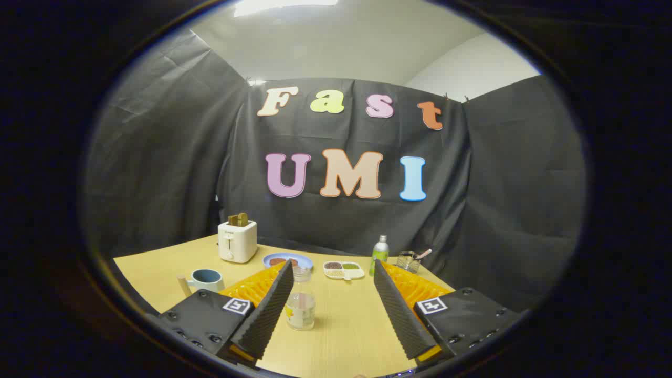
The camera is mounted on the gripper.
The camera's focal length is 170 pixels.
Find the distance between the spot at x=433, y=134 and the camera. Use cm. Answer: ~92.6 centimeters
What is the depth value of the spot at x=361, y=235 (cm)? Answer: ~93.1 centimeters
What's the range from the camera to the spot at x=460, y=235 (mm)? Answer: ~798 millimeters
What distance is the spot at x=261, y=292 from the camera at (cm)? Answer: ~8.5 centimeters
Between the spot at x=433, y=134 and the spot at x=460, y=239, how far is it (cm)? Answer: ~76.1 centimeters
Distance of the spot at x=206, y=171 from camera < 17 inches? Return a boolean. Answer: false
